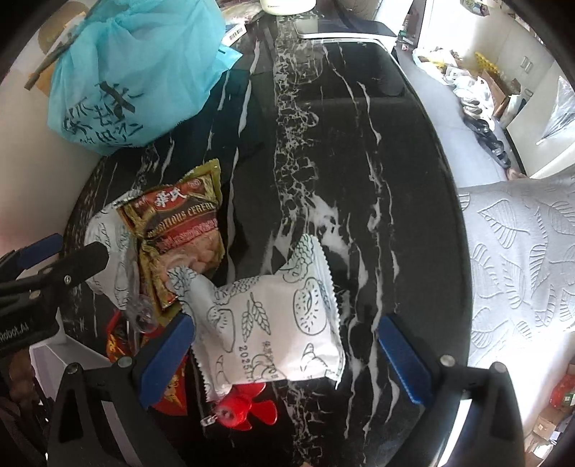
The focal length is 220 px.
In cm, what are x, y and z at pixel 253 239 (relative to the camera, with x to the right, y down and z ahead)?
(-2.3, -0.5, 14.8)

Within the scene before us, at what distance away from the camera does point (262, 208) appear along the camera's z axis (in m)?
0.150

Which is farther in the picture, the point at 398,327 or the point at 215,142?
the point at 215,142

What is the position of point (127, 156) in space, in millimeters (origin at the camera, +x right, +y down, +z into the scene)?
(-219, -123, 225)

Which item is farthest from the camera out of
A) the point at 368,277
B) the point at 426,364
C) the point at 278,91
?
the point at 278,91

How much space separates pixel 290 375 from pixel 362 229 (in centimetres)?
9.3

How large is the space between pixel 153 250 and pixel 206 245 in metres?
0.043

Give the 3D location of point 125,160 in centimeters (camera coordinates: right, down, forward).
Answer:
(-21.9, -11.8, 22.4)

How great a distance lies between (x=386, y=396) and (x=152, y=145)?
328 millimetres

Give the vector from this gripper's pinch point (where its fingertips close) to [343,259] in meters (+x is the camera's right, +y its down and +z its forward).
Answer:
(0.032, -0.029, -0.001)

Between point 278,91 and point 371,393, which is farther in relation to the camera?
point 278,91

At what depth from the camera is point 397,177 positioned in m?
0.125

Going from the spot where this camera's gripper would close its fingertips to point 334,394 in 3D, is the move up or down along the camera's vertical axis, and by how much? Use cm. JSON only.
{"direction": "down", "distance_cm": 5.7}

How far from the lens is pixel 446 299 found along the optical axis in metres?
0.103

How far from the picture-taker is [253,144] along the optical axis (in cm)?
16.2

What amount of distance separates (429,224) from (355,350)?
3.48 inches

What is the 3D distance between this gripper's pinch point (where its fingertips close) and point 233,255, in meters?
0.053

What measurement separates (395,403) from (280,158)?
7.34 inches

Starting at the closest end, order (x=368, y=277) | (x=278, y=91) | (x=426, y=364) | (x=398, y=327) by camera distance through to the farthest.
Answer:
(x=426, y=364)
(x=398, y=327)
(x=368, y=277)
(x=278, y=91)

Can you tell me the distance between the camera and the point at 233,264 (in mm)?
149

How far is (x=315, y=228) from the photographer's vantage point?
0.136 metres

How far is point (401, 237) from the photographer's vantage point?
0.388 ft

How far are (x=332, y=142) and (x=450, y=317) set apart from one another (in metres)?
0.140

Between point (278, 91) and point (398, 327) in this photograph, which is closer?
point (398, 327)

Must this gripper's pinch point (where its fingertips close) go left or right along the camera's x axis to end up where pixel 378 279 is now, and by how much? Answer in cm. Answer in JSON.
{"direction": "right", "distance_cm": 5.2}

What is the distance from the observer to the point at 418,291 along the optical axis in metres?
0.110

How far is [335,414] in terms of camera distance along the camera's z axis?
4.41 inches
